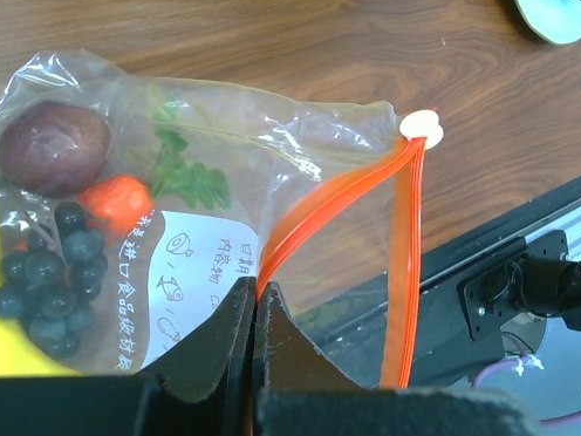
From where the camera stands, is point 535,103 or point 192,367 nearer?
point 192,367

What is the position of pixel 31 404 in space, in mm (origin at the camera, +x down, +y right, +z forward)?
(14, -19, 33)

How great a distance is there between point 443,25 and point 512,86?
128 millimetres

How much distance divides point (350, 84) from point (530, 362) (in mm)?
410

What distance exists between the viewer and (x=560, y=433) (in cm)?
61.1

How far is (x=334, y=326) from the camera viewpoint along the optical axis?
1.384 feet

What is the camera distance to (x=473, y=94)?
505 mm

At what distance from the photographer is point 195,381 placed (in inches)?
2.89

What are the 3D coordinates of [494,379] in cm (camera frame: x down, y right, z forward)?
(18.7, 23.7, 53.2)

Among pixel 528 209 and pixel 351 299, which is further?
pixel 528 209

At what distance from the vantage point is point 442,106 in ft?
1.575

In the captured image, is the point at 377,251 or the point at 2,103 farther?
the point at 377,251

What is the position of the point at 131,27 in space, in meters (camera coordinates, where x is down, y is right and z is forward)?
(-0.135, -0.113, 0.320)

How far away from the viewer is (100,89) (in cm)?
31.8

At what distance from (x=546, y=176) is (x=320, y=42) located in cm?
36.6

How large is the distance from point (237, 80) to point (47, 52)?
136 millimetres

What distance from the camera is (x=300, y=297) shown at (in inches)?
15.85

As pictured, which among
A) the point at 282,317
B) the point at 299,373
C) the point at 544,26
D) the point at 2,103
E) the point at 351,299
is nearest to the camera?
the point at 299,373

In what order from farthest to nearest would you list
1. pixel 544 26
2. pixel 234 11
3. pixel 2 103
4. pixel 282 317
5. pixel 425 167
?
pixel 544 26 → pixel 425 167 → pixel 234 11 → pixel 2 103 → pixel 282 317

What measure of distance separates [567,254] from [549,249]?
0.123ft

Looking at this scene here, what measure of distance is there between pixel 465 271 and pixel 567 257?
7.23 inches

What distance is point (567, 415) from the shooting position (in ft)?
2.009

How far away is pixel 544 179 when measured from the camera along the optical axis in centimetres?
58.0
